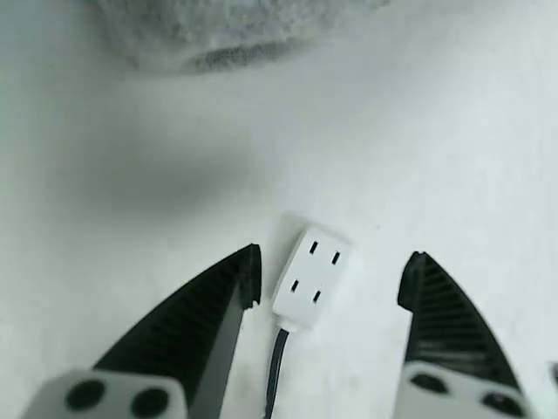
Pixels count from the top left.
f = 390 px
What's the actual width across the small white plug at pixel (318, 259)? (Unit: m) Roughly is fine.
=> 0.03 metres.
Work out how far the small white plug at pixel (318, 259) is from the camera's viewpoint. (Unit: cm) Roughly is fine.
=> 23 centimetres.
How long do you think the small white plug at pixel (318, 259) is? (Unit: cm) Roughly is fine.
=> 6 centimetres.
